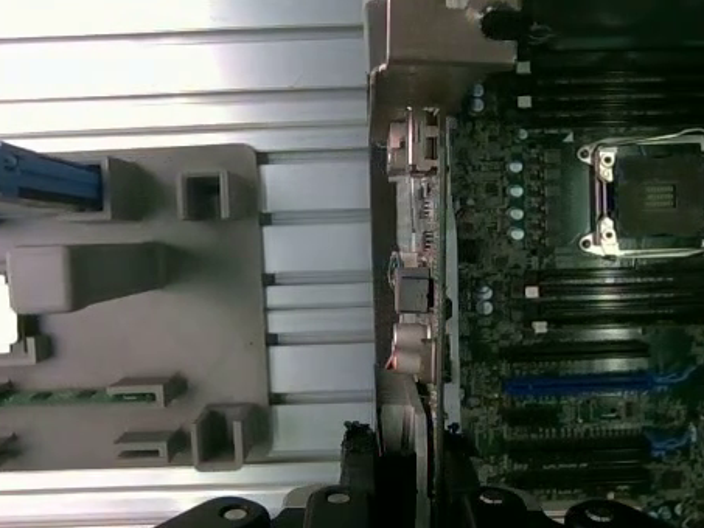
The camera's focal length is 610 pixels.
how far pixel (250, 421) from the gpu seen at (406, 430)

10.6 in

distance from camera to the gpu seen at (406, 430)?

5.5 in

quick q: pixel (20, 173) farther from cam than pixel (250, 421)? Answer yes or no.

no

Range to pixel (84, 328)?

16.0 in

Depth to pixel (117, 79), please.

15.9 in

